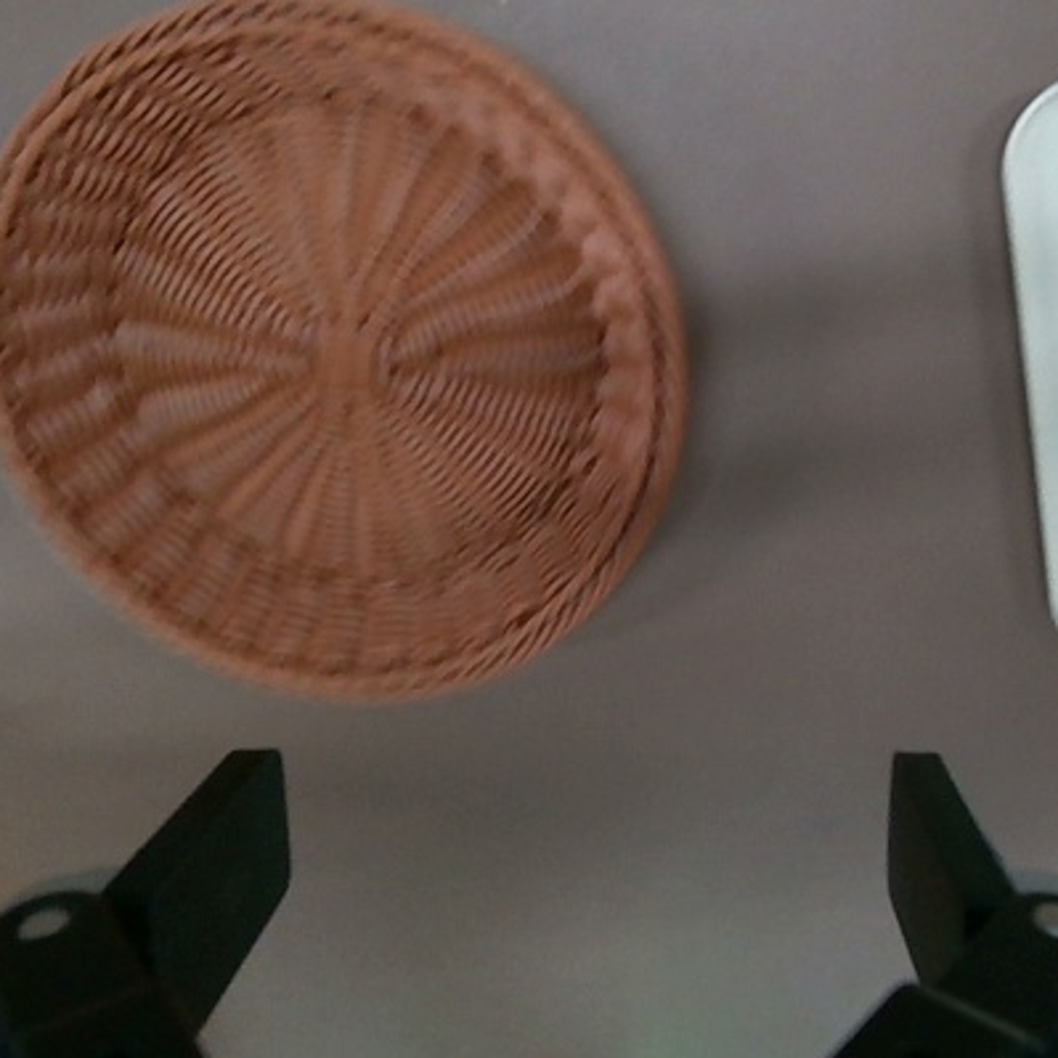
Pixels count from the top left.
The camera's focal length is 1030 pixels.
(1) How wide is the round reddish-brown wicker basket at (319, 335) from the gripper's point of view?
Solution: 0.287 meters
